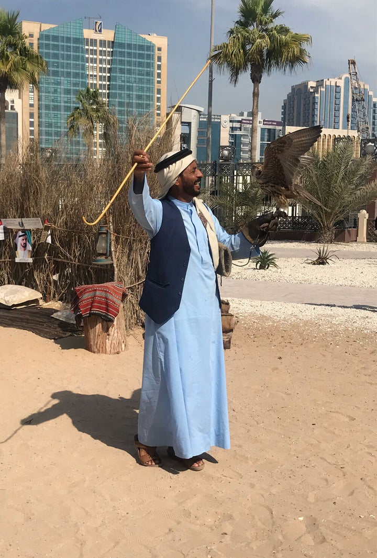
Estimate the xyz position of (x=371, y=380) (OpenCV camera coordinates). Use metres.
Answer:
(1.66, 0.92, 5.00)

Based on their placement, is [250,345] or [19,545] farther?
[250,345]

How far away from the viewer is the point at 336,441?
3.70 m

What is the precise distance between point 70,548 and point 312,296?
7404 mm

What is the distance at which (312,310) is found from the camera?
7.93 meters

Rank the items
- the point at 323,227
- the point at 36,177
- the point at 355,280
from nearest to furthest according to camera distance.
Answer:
1. the point at 36,177
2. the point at 355,280
3. the point at 323,227

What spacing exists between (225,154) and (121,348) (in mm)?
15309

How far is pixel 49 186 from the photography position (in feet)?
25.6

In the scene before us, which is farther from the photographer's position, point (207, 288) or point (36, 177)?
point (36, 177)

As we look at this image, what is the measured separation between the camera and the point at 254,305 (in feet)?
27.2

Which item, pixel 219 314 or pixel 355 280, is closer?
pixel 219 314

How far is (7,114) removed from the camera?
7994cm

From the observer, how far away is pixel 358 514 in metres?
2.81

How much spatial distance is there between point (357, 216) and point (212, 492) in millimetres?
20169

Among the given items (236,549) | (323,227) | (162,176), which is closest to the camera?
(236,549)

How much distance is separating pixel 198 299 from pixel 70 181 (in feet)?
17.2

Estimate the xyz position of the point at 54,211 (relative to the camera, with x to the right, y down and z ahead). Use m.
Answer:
(-1.89, -0.95, 7.78)

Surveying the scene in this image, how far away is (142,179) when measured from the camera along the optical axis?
2.77 metres

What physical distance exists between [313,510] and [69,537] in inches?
48.5

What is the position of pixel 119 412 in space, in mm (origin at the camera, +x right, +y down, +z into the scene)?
(-528, 1014, 4199)

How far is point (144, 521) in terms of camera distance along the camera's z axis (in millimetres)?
2727

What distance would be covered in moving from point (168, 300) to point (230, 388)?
2043mm

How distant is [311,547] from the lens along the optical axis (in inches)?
99.9
